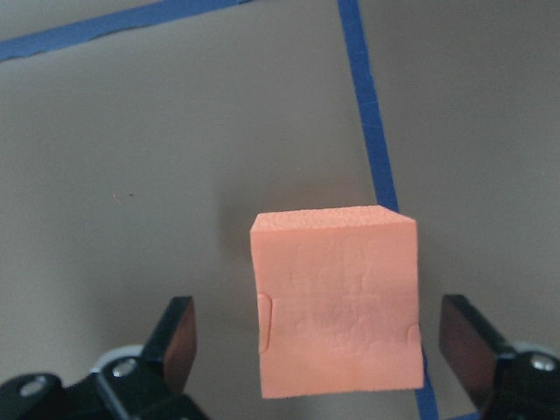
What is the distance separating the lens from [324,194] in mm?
200

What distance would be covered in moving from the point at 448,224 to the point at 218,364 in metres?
0.136

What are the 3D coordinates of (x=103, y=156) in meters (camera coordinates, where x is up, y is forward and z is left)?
(0.025, 0.197, 0.088)

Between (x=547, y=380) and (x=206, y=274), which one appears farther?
(x=206, y=274)

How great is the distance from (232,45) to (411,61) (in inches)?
3.37

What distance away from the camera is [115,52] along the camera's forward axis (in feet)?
0.630

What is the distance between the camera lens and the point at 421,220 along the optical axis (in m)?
0.203

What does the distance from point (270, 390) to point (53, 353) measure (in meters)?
0.127

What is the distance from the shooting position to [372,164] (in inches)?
7.85

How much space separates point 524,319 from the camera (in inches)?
8.23

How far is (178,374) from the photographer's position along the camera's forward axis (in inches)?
4.86

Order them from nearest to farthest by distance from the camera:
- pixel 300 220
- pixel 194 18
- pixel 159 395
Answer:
pixel 159 395 → pixel 300 220 → pixel 194 18

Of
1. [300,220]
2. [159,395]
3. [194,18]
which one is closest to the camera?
[159,395]

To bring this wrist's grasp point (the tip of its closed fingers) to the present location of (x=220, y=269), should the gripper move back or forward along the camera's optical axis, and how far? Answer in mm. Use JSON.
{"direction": "forward", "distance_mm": 44}

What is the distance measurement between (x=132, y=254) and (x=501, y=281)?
7.30 inches

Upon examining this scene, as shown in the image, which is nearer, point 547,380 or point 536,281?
point 547,380

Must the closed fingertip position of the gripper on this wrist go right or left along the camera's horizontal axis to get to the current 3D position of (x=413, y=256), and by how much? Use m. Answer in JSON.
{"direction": "right", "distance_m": 0.033}

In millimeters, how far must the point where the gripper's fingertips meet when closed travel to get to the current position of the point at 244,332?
63

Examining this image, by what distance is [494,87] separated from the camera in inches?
7.76

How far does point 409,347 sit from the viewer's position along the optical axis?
0.477ft

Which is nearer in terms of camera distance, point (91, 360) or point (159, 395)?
point (159, 395)

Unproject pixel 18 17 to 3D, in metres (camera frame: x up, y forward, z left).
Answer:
(0.089, 0.190, 0.125)

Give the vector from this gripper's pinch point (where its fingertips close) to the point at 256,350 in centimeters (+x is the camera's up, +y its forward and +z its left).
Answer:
(-3.3, 4.8, 2.7)

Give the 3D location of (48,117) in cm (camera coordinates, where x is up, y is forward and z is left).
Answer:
(4.3, 19.4, 11.4)

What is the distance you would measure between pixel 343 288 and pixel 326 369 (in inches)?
1.19

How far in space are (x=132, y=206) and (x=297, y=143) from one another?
0.281ft

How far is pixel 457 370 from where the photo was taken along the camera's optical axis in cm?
13.0
